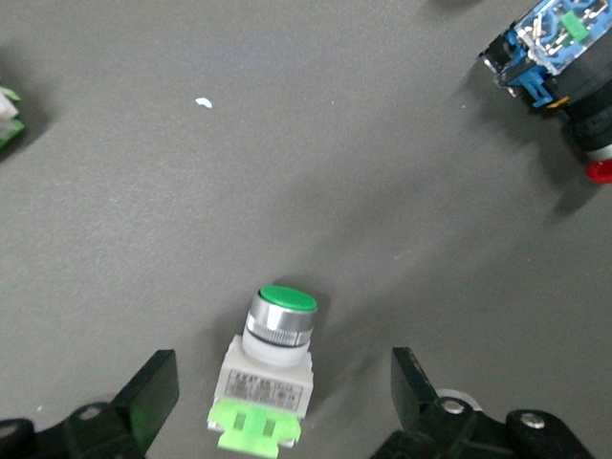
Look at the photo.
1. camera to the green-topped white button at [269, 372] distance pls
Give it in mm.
Approximately 145 millimetres
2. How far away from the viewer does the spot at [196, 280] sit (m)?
Approximately 0.166 metres
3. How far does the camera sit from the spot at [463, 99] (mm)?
Approximately 160 millimetres
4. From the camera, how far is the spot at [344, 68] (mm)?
Approximately 157 millimetres
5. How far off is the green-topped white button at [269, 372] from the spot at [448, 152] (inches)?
Approximately 4.7 inches
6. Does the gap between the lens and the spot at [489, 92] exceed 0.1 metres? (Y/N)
Y
